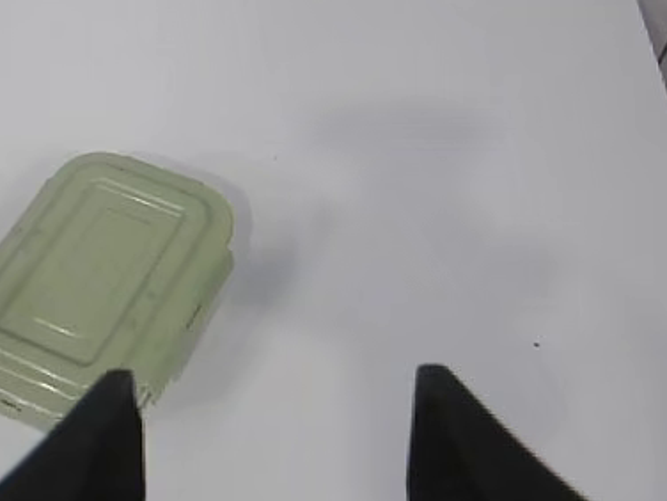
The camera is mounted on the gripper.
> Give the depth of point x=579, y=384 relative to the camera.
~46.1 cm
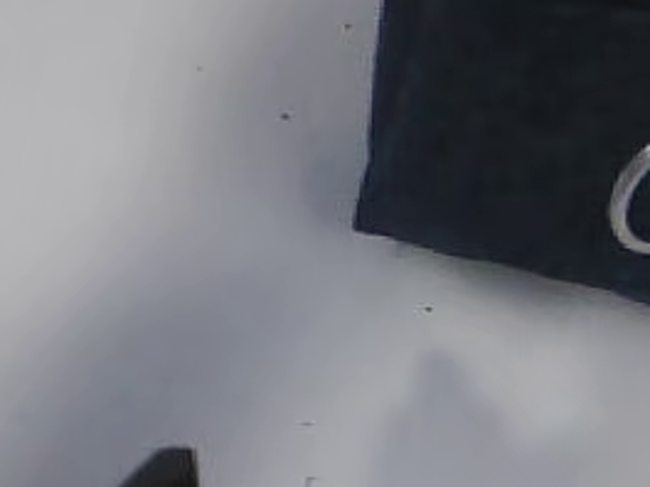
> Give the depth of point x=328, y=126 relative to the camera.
~29.4 cm
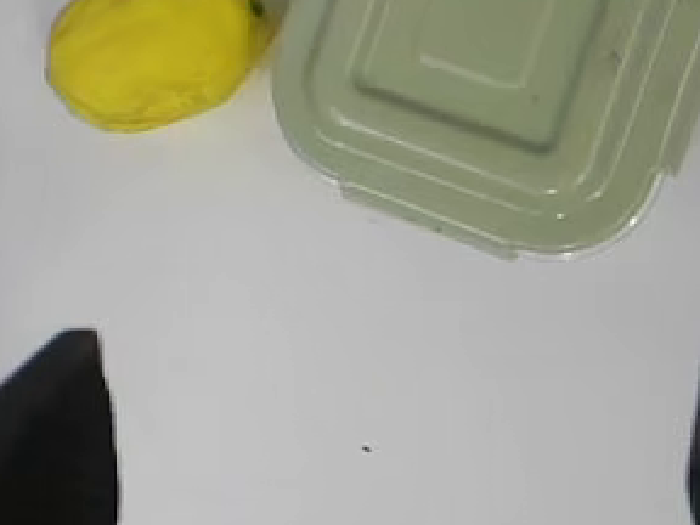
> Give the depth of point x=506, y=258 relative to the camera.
~33.8 cm
